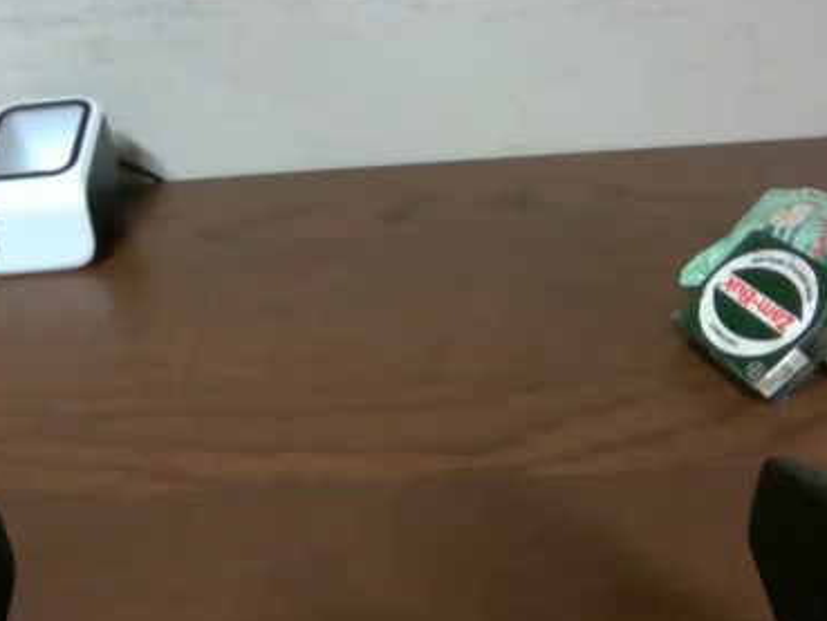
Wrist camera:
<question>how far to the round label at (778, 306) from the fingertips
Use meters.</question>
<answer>0.310</answer>
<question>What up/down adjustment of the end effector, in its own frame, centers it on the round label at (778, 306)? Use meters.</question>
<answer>0.079 down</answer>
